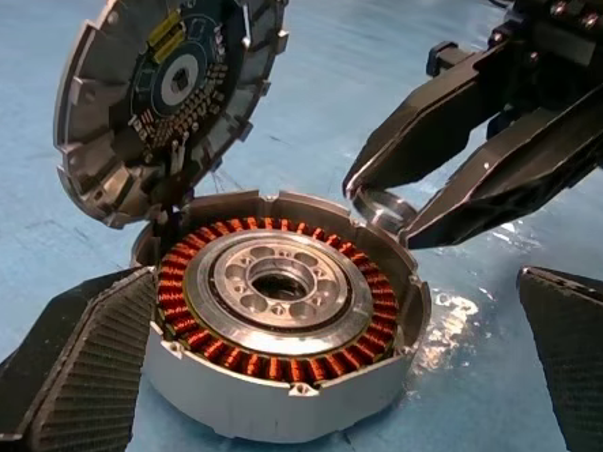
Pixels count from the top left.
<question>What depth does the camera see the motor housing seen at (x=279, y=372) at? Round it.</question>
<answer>14 cm</answer>
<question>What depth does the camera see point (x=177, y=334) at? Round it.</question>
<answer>15 cm</answer>
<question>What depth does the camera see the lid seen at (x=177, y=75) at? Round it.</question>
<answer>15 cm</answer>
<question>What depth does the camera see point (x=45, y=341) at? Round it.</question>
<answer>7 cm</answer>
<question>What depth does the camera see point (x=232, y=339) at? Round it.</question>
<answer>15 cm</answer>
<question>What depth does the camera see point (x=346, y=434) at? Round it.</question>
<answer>16 cm</answer>
